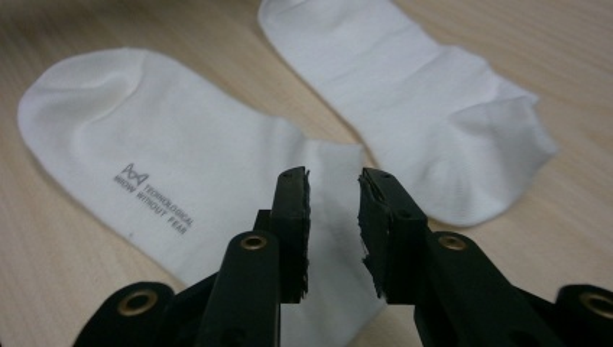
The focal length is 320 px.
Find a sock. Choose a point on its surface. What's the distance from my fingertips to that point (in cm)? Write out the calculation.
Where the fingertips would meet: pixel (330, 191), depth ≈ 11.2 cm
Sock: pixel (166, 155), depth ≈ 14.9 cm
Forward = object depth − fingertip depth = 14.9 − 11.2 = 3.7 cm
Right of the fingertips ≈ -7.5 cm
Down from the fingertips ≈ -1.5 cm
Total distance = √(forward² + right² + down²) = √(3.7² + (-7.5)² + (-1.5)²) = 8.5 cm
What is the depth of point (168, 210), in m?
0.14
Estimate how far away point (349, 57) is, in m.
0.18
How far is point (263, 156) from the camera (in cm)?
14.8
